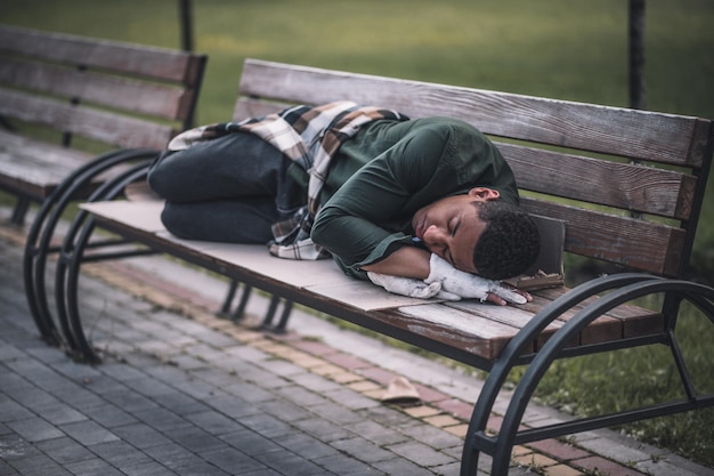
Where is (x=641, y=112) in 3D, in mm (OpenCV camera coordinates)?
(976, -430, 3475)

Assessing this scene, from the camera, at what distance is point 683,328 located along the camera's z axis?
17.2ft

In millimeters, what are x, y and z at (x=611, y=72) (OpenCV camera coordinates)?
(3294, -2137, 13094)

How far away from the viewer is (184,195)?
426 centimetres

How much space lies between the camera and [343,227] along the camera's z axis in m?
3.33

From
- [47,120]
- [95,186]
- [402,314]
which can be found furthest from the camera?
[47,120]

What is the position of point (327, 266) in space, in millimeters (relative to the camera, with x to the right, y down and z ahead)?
(-110, 108, 3850)

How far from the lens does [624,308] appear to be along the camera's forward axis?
3346 mm

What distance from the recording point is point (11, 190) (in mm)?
5527

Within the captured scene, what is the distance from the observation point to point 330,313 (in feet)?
11.3

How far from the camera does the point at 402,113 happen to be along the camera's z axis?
4.32m

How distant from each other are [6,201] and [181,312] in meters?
3.40

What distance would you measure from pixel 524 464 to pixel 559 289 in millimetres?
711

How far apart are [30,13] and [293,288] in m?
20.1

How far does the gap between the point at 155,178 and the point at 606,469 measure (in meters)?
2.19

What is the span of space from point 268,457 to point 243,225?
0.96 meters

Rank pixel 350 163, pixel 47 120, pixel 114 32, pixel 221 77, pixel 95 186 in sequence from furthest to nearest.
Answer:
pixel 114 32 → pixel 221 77 → pixel 47 120 → pixel 95 186 → pixel 350 163

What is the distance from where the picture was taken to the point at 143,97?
19.2 feet

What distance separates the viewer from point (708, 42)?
14.3m

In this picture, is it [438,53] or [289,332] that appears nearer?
[289,332]

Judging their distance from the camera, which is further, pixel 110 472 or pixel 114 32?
pixel 114 32

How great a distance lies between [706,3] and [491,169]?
1615cm

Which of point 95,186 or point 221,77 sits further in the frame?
point 221,77
